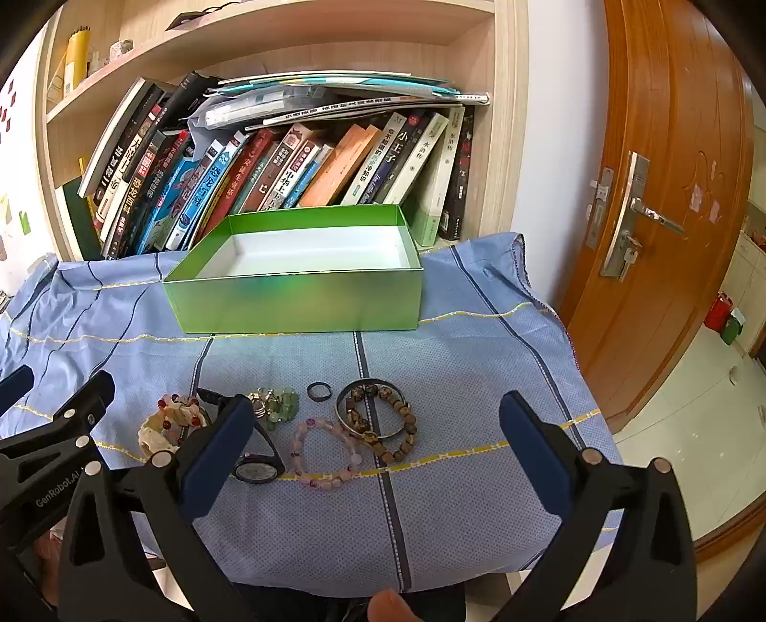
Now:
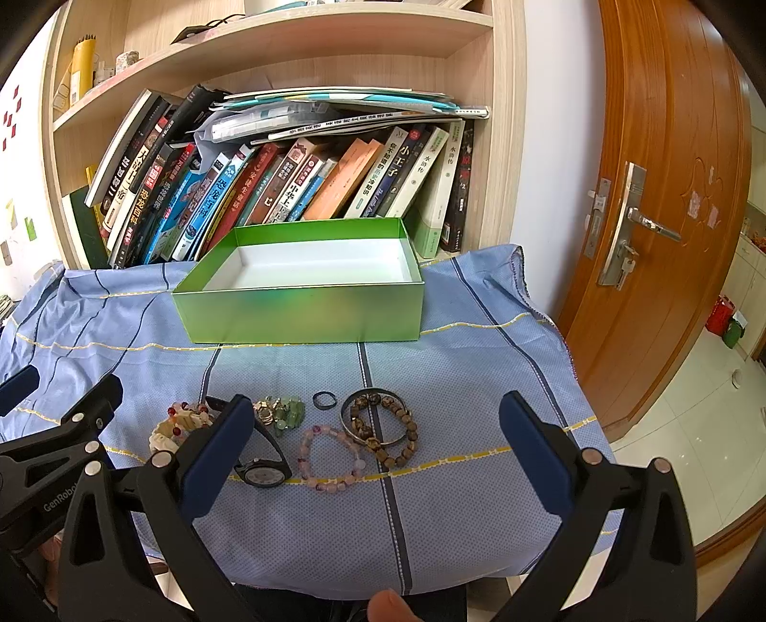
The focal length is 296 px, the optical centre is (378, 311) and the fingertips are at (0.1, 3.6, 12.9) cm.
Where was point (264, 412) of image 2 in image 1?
[256, 404]
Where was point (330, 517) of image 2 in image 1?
[325, 515]
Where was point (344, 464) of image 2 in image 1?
[340, 459]
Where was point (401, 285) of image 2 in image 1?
[400, 272]
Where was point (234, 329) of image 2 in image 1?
[226, 319]
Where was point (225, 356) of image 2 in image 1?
[217, 346]
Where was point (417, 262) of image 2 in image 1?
[416, 250]
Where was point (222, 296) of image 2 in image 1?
[215, 284]
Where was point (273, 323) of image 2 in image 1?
[266, 312]
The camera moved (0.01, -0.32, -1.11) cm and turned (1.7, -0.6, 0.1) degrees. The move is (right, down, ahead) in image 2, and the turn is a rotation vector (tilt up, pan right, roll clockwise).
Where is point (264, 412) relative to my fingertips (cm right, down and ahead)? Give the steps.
Same point in image 1: (256, 404)
Lens distortion: too large to triangulate
Depth ≈ 22.6 cm
Right of the camera ≈ -9.7 cm
Down from the camera ≈ 8.5 cm
Offset = (right, down, depth) - fingertips = (-9.7, 8.5, 22.6) - (0.1, 3.6, 12.9) = (-9.8, 4.9, 9.7) cm
Between the fingers? no
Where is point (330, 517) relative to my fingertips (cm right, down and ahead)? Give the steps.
Same point in image 1: (325, 515)
Lens distortion: too large to triangulate
Depth ≈ 16.4 cm
Right of the camera ≈ -3.3 cm
Down from the camera ≈ 14.1 cm
Offset = (right, down, depth) - fingertips = (-3.3, 14.1, 16.4) - (0.1, 3.6, 12.9) = (-3.4, 10.5, 3.5) cm
Between the fingers? no
